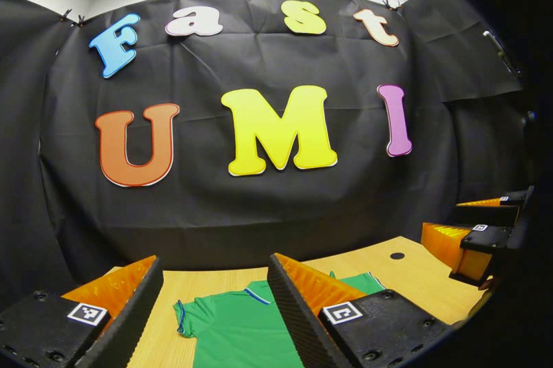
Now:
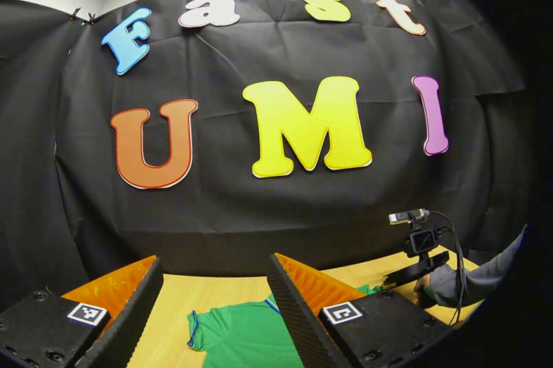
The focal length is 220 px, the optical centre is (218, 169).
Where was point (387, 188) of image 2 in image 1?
[351, 186]
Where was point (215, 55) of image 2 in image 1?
[197, 63]
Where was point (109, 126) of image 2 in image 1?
[94, 126]
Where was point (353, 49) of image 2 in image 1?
[325, 60]
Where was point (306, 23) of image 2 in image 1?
[283, 35]
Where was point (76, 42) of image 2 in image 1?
[64, 43]
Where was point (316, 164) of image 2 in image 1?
[286, 164]
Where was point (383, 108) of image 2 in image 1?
[349, 114]
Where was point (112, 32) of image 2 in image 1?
[100, 36]
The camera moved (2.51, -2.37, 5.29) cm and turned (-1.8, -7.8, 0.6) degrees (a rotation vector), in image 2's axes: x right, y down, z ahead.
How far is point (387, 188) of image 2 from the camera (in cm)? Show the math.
Match in image 1: (351, 186)
Lens distortion: too large to triangulate
Depth ≈ 48.1 cm
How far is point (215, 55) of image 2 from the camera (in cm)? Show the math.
Match in image 1: (197, 63)
Lens distortion: too large to triangulate
Depth ≈ 62.9 cm
